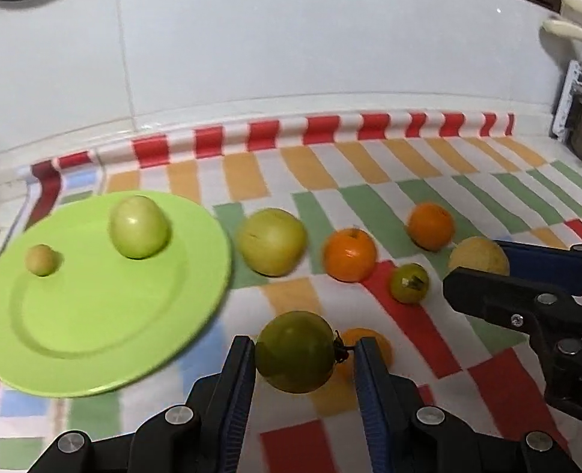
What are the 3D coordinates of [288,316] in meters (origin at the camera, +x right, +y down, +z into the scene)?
(-0.001, 0.027, 0.122)

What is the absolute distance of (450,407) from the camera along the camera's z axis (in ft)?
0.616

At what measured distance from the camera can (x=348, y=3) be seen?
381 millimetres

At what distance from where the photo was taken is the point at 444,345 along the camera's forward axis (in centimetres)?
22.4

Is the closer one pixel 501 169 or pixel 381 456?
pixel 381 456

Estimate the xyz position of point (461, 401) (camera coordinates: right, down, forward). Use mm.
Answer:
(103, 99, 190)

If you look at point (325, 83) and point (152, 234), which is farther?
point (325, 83)

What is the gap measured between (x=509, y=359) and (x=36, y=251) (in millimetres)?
372

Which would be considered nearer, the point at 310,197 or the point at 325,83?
the point at 310,197

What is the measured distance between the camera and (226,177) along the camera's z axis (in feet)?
1.296

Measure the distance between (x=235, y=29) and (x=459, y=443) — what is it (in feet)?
1.404

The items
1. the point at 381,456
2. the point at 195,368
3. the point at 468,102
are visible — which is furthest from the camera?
the point at 468,102

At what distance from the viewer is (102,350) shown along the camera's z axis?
0.688ft

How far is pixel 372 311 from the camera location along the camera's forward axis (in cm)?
25.0

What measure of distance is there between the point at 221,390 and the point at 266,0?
1.346ft

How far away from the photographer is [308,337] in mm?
116

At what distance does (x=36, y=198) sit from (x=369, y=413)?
454 millimetres

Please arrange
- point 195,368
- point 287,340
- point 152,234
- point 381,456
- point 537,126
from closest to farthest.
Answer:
point 381,456, point 287,340, point 195,368, point 152,234, point 537,126

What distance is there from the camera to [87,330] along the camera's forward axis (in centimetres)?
22.5

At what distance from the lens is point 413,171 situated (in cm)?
41.5

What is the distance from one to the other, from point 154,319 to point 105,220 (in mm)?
136

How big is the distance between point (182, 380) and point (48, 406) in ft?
0.310

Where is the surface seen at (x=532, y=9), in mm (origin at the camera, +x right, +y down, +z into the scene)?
(389, -381, 423)
